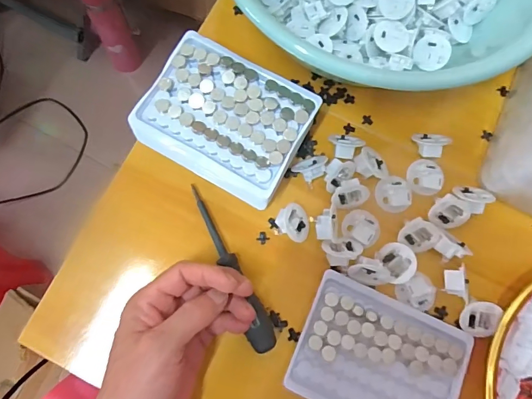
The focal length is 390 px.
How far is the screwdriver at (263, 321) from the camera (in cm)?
32.6
